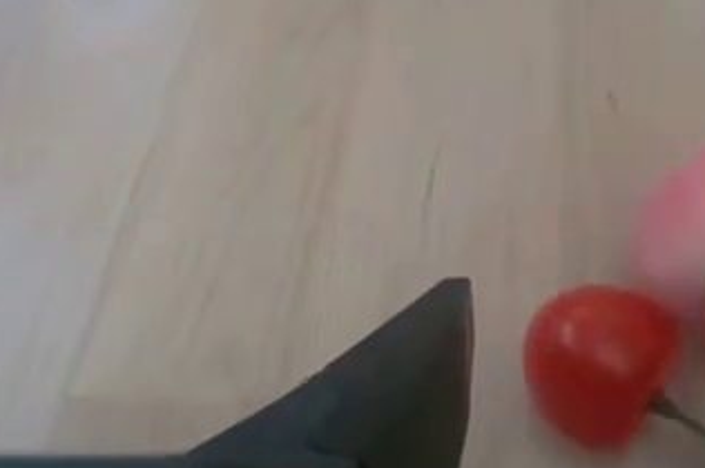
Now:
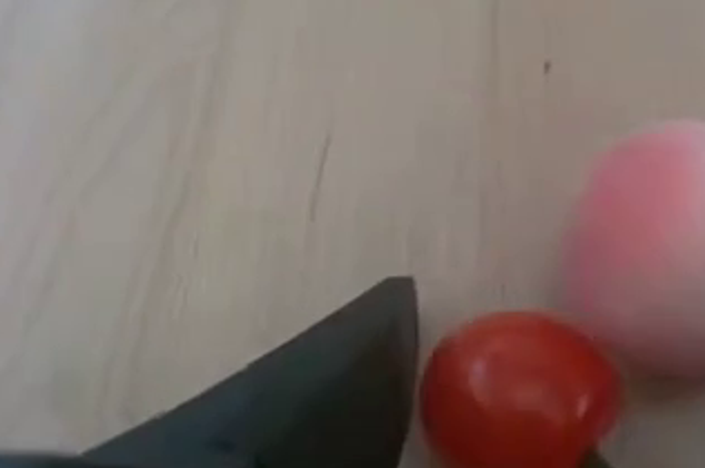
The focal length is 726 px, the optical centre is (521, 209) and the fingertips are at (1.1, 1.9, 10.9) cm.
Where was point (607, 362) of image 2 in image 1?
[670, 325]
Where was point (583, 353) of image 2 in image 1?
[650, 319]
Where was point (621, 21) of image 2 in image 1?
[673, 60]
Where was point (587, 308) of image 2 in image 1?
[654, 283]
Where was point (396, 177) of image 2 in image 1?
[492, 186]
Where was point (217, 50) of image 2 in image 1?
[342, 91]
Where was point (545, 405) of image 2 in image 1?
[620, 359]
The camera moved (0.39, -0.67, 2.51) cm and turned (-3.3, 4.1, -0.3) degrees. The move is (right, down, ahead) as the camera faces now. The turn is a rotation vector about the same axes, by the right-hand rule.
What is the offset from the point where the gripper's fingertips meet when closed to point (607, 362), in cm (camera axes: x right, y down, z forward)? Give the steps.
Match in image 1: (670, 325)
Lens distortion: small
With the camera's turn undone = (670, 325) rotated by (3.3, -4.1, 0.3) degrees = (615, 282)
Parallax in y = 282 - 362 = -80 px
Pixels from centre = 282 - 209 = 73 px
Depth = (focal length * move down - pixels from centre * move ahead) / parallax = (726 * (-0.67) - 73 * 2.51) / (-80) = (-486.42 - 183.23) / (-80) = -669.65 / (-80) = 8.4 cm
Right of the camera = (x - centre x) * depth / focal length = (607 - 521) * 8.4 / 726 = 1.0 cm
Down from the camera = (y - centre y) * depth / focal length = (362 - 209) * 8.4 / 726 = 1.8 cm
Offset = (right, down, depth) - fingertips = (1.0, 1.8, 8.4) - (1.1, 1.9, 10.9) = (-0.1, -0.1, -2.5) cm
Between the fingers? yes
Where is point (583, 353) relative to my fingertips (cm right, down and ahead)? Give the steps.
Match in image 1: (650, 319)
Lens distortion: small
With the camera's turn undone = (650, 319) rotated by (3.3, -4.1, 0.3) degrees = (596, 276)
Parallax in y = 276 - 353 = -77 px
Pixels from centre = 276 - 209 = 67 px
Depth = (focal length * move down - pixels from centre * move ahead) / parallax = (726 * (-0.67) - 67 * 2.51) / (-77) = (-486.42 - 168.17) / (-77) = -654.59 / (-77) = 8.5 cm
Right of the camera = (x - centre x) * depth / focal length = (583 - 521) * 8.5 / 726 = 0.7 cm
Down from the camera = (y - centre y) * depth / focal length = (353 - 209) * 8.5 / 726 = 1.7 cm
Offset = (right, down, depth) - fingertips = (0.7, 1.7, 8.5) - (1.1, 1.9, 10.9) = (-0.4, -0.2, -2.4) cm
Between the fingers? maybe
